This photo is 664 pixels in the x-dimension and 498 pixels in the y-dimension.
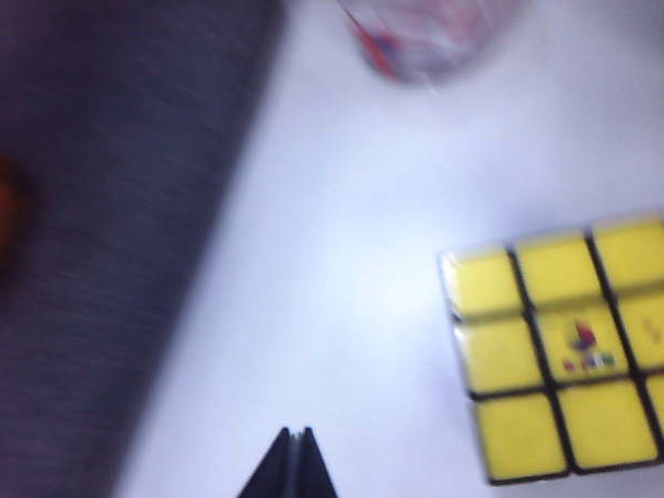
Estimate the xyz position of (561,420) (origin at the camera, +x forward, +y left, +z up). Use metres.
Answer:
(0.120, -0.055, -0.041)

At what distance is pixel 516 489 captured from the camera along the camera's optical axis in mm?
165

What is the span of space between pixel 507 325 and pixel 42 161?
0.793 ft

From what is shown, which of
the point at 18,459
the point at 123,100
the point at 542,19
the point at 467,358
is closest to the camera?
the point at 467,358

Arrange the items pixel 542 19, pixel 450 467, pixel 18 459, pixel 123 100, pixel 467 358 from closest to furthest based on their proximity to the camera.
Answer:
1. pixel 467 358
2. pixel 450 467
3. pixel 18 459
4. pixel 542 19
5. pixel 123 100

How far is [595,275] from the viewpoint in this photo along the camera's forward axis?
12.9 centimetres

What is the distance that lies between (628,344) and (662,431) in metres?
0.021

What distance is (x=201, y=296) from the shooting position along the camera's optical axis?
0.744 ft

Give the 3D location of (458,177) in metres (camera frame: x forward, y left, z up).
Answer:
(0.213, -0.055, 0.031)

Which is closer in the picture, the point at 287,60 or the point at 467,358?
the point at 467,358

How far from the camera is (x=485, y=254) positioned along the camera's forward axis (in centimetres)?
14.0

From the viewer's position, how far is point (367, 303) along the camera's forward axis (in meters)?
0.204

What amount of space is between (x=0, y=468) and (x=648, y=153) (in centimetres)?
28.5

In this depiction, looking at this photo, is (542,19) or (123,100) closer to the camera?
(542,19)

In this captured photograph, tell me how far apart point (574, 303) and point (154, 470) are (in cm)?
17.2

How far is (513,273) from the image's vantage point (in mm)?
136

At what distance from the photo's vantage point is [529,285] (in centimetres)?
13.3

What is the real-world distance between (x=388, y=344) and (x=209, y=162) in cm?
11.5

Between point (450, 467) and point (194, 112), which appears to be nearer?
point (450, 467)

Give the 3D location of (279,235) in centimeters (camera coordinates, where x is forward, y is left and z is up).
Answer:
(22.8, 2.4, 0.6)

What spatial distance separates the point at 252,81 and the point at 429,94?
8.6cm

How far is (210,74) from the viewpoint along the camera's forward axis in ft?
0.813

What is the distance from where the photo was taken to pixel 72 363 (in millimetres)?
210
